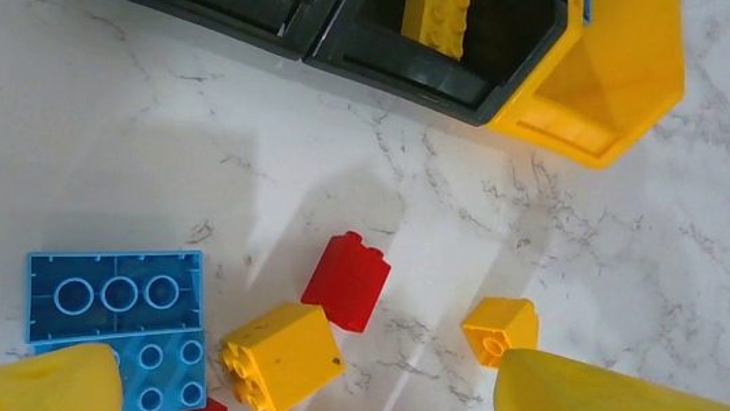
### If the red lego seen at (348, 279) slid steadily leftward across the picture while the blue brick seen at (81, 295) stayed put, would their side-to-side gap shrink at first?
yes

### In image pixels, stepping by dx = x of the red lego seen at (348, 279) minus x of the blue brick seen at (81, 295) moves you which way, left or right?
right

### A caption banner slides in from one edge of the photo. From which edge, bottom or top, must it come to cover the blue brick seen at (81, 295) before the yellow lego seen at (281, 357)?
top

